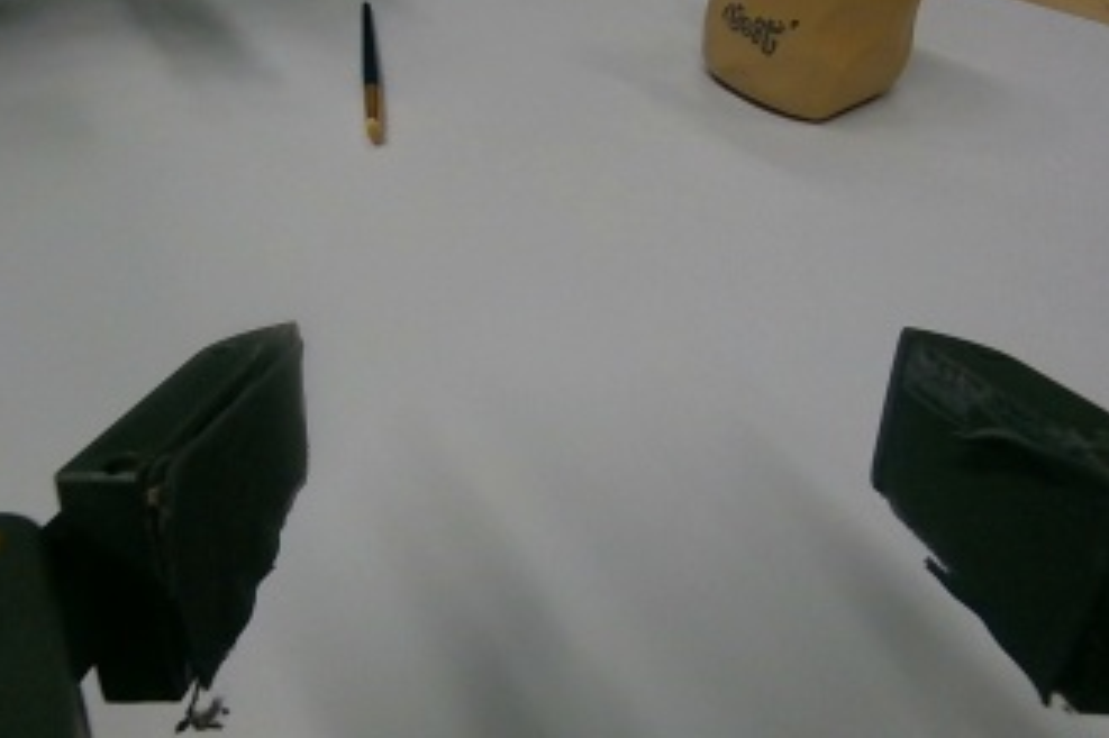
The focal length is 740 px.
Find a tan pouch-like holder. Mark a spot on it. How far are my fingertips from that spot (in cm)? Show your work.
Where the fingertips would meet: at (575, 375), depth ≈ 11.2 cm
Tan pouch-like holder: at (810, 32), depth ≈ 27.6 cm
Ahead = object depth - fingertip depth = 27.6 - 11.2 = 16.4 cm
Right of the fingertips ≈ 10.2 cm
Down from the fingertips ≈ -12.1 cm
Total distance = sqrt(ahead^2 + right^2 + down^2) = sqrt(16.4^2 + 10.2^2 + (-12.1)^2) = 22.8 cm
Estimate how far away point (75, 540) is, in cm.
6.3
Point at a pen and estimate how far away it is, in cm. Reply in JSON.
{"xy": [369, 18], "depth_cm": 39.5}
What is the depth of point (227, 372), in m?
0.078
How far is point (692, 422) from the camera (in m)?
0.196
